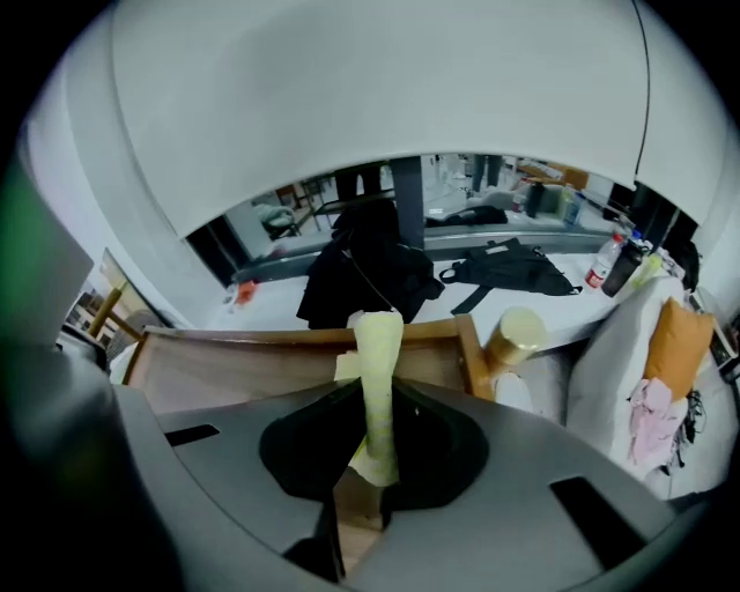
### For my depth test, please say which of the spot at pixel 518,348 and the pale yellow cloth is the farther object. (Use "null" if it's out of view.)
The pale yellow cloth, by depth.

